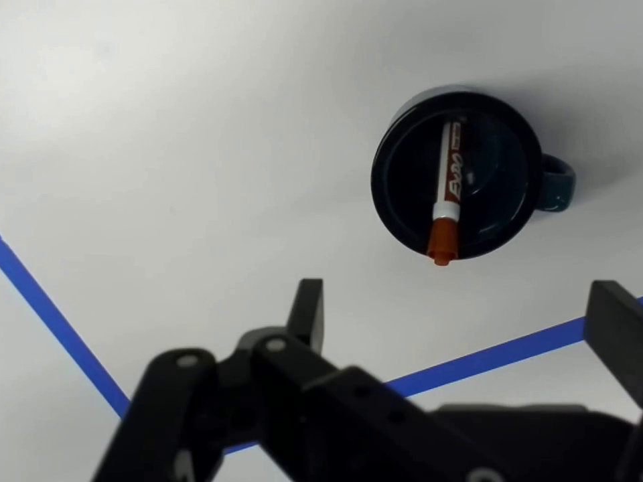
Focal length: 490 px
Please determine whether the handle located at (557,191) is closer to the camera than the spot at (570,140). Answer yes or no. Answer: Yes
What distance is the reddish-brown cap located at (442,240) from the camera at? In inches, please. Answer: That's 11.7 inches.
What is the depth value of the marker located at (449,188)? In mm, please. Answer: It's 310 millimetres away.
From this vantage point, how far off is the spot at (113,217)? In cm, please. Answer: About 44.3 centimetres.
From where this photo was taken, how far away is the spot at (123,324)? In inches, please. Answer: Somewhere near 19.2 inches.
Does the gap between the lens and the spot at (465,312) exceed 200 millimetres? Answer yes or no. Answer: Yes
